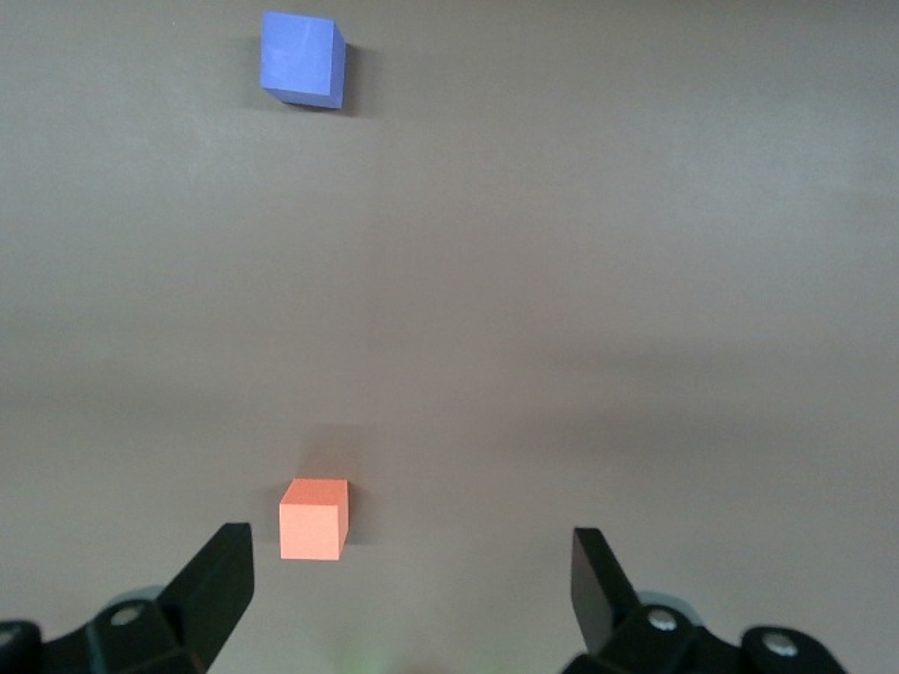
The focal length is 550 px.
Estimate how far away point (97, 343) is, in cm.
56.4
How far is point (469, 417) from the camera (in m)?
0.595
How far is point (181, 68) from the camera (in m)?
0.509
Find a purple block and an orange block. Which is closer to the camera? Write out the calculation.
Purple block: at (302, 58), depth ≈ 45.6 cm
Orange block: at (312, 518), depth ≈ 55.7 cm
Compare the depths: 45.6 < 55.7
Answer: purple block
